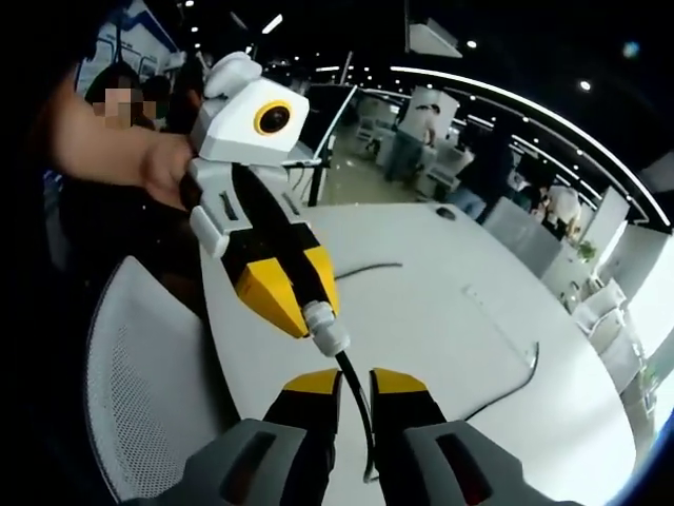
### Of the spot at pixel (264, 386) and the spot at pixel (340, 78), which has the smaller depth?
spot at pixel (264, 386)

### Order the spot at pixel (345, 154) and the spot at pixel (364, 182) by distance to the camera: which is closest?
spot at pixel (364, 182)

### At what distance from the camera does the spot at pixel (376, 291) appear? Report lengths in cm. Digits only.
46.5

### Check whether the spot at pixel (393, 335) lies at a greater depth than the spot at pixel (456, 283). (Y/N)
N

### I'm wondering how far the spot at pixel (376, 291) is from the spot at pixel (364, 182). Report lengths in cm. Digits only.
301.1

